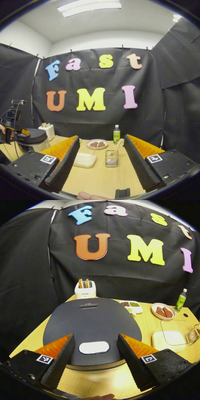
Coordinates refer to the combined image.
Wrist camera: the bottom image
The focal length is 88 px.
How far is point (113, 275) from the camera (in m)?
0.749
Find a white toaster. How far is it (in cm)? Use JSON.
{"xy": [85, 290], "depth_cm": 49.7}
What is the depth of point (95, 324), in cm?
18.1
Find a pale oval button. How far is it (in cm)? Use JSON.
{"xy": [94, 347], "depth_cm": 12.8}
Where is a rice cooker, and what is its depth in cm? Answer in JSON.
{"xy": [92, 330], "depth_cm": 16.4}
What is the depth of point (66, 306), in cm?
24.4
